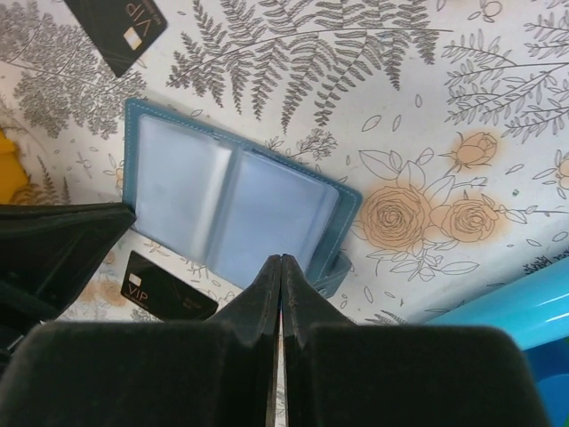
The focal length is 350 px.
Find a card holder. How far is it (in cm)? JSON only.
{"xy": [226, 202], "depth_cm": 23.3}
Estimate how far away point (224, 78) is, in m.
0.208
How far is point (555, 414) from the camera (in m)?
0.186
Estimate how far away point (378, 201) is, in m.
0.207
